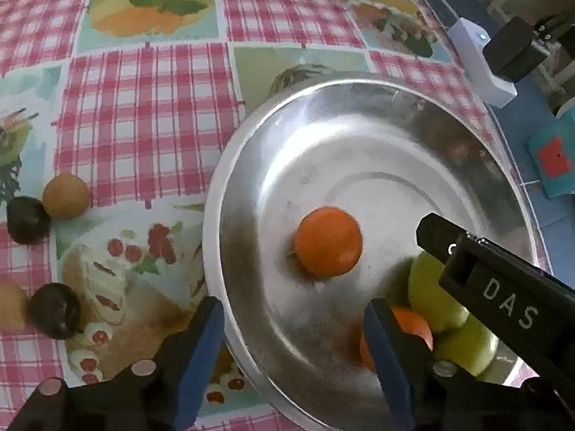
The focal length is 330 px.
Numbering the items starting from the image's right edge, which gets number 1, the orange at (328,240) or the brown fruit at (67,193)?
the orange
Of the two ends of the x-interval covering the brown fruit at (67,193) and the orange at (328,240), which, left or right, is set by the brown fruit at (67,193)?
left
